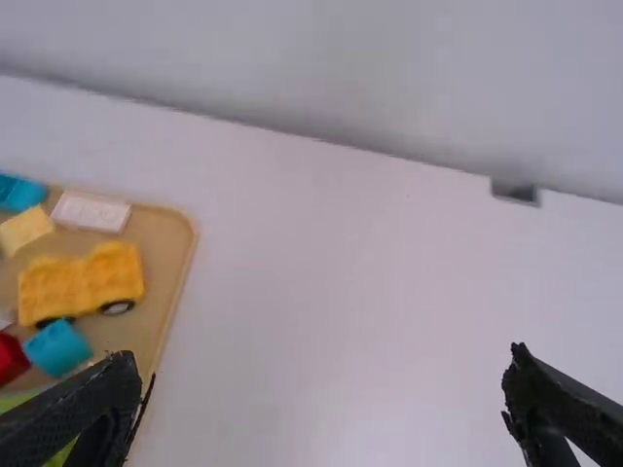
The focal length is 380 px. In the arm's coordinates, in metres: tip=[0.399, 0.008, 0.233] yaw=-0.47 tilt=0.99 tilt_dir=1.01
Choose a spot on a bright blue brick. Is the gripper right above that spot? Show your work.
Bright blue brick: at (18, 193)
Spot straight below the gripper: (275, 433)
Error right in the image: about -0.251 m
Error up in the image: about 0.193 m
Image right, in the arm's axes = (cos(yaw), sin(yaw)) = (cos(-0.47), sin(-0.47)) = (0.892, -0.453)
Image up, in the arm's axes = (-sin(yaw), cos(yaw)) = (0.453, 0.892)
Move = error right * image right + error up * image up = -0.251 * (0.892, -0.453) + 0.193 * (0.453, 0.892) = (-0.136, 0.286) m
Target = tip + move = (0.399, 0.008) + (-0.136, 0.286) = (0.263, 0.294) m
Length of the move = sqrt((-0.136)^2 + 0.286^2) = 0.317 m
Lined up (within 0.02 m)? 0.317 >= 0.02, so no
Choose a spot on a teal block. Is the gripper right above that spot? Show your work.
Teal block: at (58, 347)
Spot straight below the gripper: (275, 433)
Error right in the image: about -0.173 m
Error up in the image: about 0.056 m
Image right, in the arm's axes = (cos(yaw), sin(yaw)) = (cos(-0.47), sin(-0.47)) = (0.892, -0.453)
Image up, in the arm's axes = (-sin(yaw), cos(yaw)) = (0.453, 0.892)
Move = error right * image right + error up * image up = -0.173 * (0.892, -0.453) + 0.056 * (0.453, 0.892) = (-0.129, 0.128) m
Target = tip + move = (0.399, 0.008) + (-0.129, 0.128) = (0.270, 0.136) m
Length of the move = sqrt((-0.129)^2 + 0.128^2) = 0.182 m
Lined up (within 0.02 m)? 0.182 >= 0.02, so no
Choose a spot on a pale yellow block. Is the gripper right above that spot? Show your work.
Pale yellow block: at (24, 231)
Spot straight below the gripper: (275, 433)
Error right in the image: about -0.234 m
Error up in the image: about 0.155 m
Image right, in the arm's axes = (cos(yaw), sin(yaw)) = (cos(-0.47), sin(-0.47)) = (0.892, -0.453)
Image up, in the arm's axes = (-sin(yaw), cos(yaw)) = (0.453, 0.892)
Move = error right * image right + error up * image up = -0.234 * (0.892, -0.453) + 0.155 * (0.453, 0.892) = (-0.139, 0.244) m
Target = tip + move = (0.399, 0.008) + (-0.139, 0.244) = (0.260, 0.252) m
Length of the move = sqrt((-0.139)^2 + 0.244^2) = 0.281 m
Lined up (within 0.02 m)? 0.281 >= 0.02, so no
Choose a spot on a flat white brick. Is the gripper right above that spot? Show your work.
Flat white brick: at (91, 211)
Spot straight below the gripper: (275, 433)
Error right in the image: about -0.190 m
Error up in the image: about 0.187 m
Image right, in the arm's axes = (cos(yaw), sin(yaw)) = (cos(-0.47), sin(-0.47)) = (0.892, -0.453)
Image up, in the arm's axes = (-sin(yaw), cos(yaw)) = (0.453, 0.892)
Move = error right * image right + error up * image up = -0.190 * (0.892, -0.453) + 0.187 * (0.453, 0.892) = (-0.085, 0.253) m
Target = tip + move = (0.399, 0.008) + (-0.085, 0.253) = (0.314, 0.261) m
Length of the move = sqrt((-0.085)^2 + 0.253^2) = 0.267 m
Lined up (within 0.02 m)? 0.267 >= 0.02, so no
